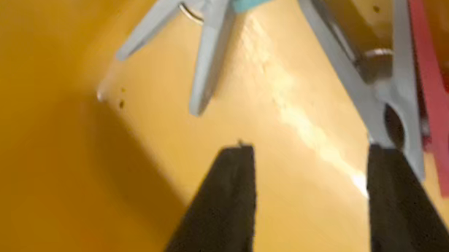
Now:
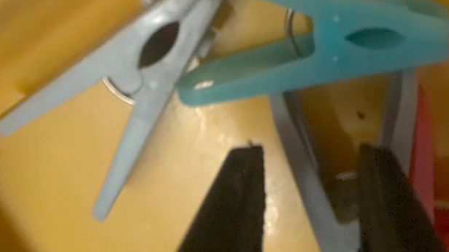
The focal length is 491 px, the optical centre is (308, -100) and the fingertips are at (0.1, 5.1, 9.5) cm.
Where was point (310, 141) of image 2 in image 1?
[340, 32]
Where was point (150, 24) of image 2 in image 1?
out of view
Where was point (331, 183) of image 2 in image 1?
[360, 59]
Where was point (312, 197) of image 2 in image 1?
[345, 74]
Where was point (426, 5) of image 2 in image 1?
out of view
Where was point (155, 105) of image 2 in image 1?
[217, 15]
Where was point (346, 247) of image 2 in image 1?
[375, 104]
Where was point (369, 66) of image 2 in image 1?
out of view
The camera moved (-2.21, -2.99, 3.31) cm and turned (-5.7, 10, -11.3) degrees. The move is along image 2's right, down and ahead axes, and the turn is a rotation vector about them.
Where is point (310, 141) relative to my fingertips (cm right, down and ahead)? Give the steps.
Same point in image 1: (340, 32)
Lens distortion: small
Without the rotation = (340, 32) rotated by (5.7, -10, 11.3) degrees = (233, -23)
Disparity in y = -23 − 141 = -164 px
Pixels from centre = -23 − (-100) = 77 px
Depth = (focal length × move down − pixels from centre × move ahead) / disparity = (491 × (-2.99) − 77 × 3.31) / (-164) = (-1468.09 − 254.87) / (-164) = -1722.96 / (-164) = 10.5 cm
Right of the camera ≈ 0.0 cm
Down from the camera ≈ 4.8 cm
Offset = (right, down, depth) − fingertips = (0.0, 4.8, 10.5) − (0.1, 5.1, 9.5) = (-0.1, -0.3, 1.0) cm
Between the fingers? maybe
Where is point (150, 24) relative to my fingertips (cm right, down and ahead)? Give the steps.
Same point in image 1: out of view, so can't triangulate
Depth ≈ 9.6 cm
Right of the camera = (x − centre x) × depth / focal length = (150 − 308) × 9.6 / 491 = -3.1 cm
Down from the camera = (y − centre y) × depth / focal length = (24 − (-100)) × 9.6 / 491 = 2.4 cm
Offset = (right, down, depth) − fingertips = (-3.1, 2.4, 9.6) − (0.1, 5.1, 9.5) = (-3.2, -2.7, 0.1) cm
Between the fingers? no
